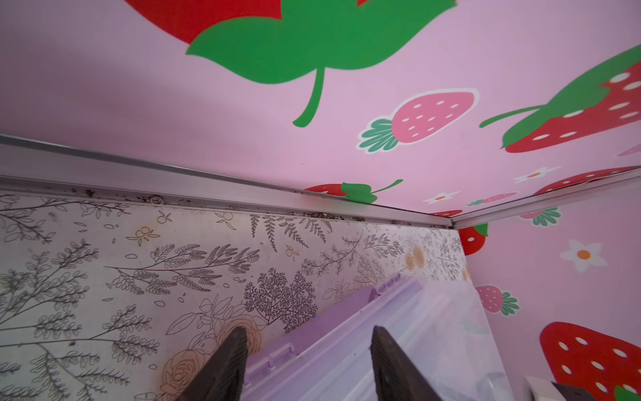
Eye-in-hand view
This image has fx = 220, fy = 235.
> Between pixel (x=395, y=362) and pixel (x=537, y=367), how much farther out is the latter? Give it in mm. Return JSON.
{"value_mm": 447}
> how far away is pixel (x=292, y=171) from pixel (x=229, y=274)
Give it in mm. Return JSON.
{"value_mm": 118}
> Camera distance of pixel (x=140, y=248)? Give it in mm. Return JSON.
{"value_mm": 163}
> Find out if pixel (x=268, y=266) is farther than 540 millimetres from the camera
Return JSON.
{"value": false}
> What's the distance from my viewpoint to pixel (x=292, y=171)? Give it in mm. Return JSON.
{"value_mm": 250}
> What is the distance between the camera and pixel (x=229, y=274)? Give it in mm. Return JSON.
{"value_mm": 198}
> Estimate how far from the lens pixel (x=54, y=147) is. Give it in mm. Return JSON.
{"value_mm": 156}
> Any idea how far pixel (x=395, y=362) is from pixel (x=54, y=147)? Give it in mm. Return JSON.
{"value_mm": 239}
